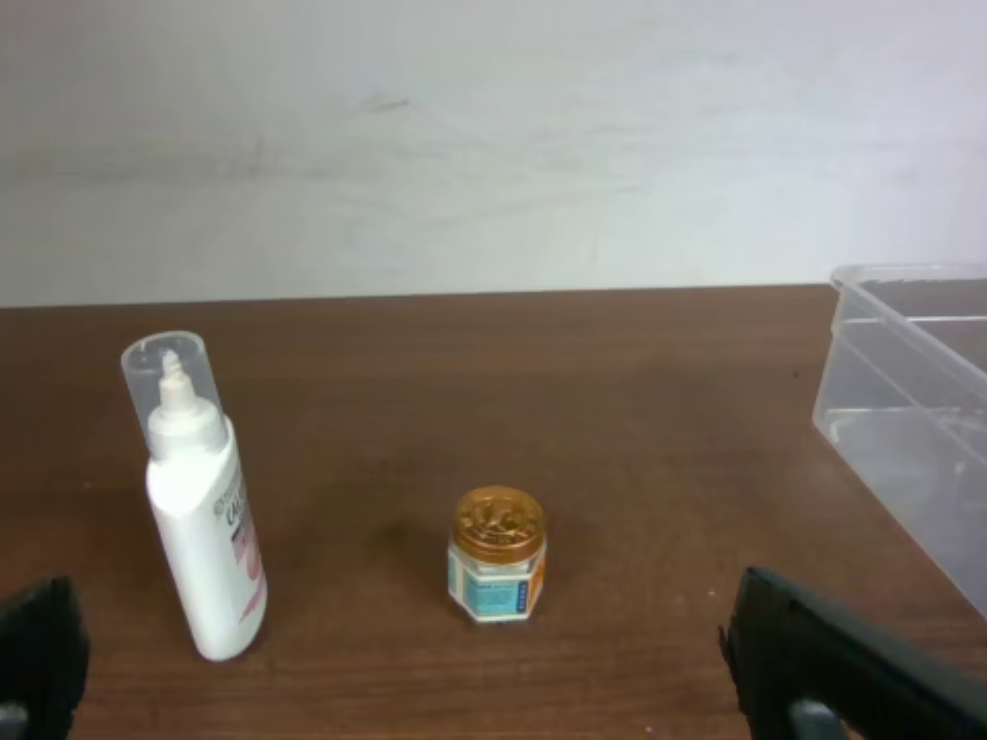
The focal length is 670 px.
Input: Turn the photo upside down with a half-turn. Is the jar then to the right or left of the bottle at x=194, y=469? Answer in JSON.
Output: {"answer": "left"}
Input: If this photo were mirrored left to right, would the container at x=942, y=393 end up on the right half? Answer in JSON.
Output: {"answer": "no"}
Input: If a robot that mixes up left and right were told to grab the one on the right in this view, which of the bottle at x=194, y=469 or the jar would it grab? Answer in JSON.
Output: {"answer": "the bottle"}
